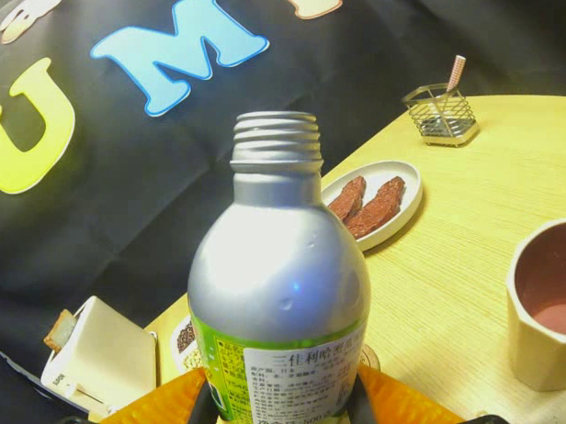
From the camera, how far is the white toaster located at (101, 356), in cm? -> roughly 29.7 centimetres
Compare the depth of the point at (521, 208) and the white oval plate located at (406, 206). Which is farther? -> the white oval plate located at (406, 206)
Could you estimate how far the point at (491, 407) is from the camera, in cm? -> roughly 12.8 centimetres
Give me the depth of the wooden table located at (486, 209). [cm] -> roughly 29.8 centimetres
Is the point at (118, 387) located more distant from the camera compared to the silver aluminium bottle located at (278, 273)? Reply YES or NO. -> YES
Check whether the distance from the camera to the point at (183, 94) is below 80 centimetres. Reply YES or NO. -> YES
